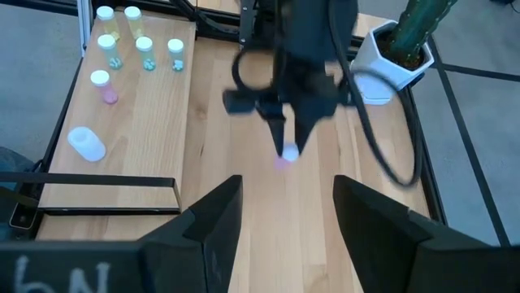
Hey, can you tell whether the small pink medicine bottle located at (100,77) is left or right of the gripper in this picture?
left

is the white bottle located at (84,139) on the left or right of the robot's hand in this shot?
left

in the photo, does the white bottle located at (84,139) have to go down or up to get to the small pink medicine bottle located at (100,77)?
up

